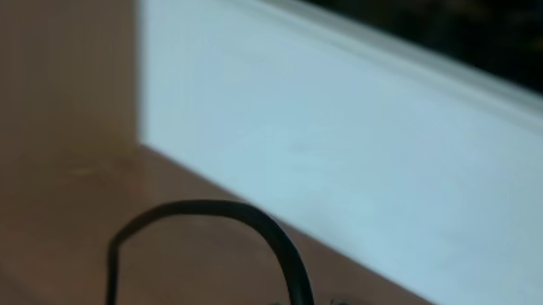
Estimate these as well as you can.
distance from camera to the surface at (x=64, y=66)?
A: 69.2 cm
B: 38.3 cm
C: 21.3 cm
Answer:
A
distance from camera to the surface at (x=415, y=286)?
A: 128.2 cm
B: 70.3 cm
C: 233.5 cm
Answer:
B
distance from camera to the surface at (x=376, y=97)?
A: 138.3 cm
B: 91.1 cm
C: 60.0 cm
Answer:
C
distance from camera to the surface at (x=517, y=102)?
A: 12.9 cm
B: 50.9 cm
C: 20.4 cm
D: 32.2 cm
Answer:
B
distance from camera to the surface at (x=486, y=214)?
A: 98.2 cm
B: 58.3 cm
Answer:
B
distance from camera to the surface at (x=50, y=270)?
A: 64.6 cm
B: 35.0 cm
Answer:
A
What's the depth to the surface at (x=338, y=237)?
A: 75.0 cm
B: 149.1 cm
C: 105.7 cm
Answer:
A
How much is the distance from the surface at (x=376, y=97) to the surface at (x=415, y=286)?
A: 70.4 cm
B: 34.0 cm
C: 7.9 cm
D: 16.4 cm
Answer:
B
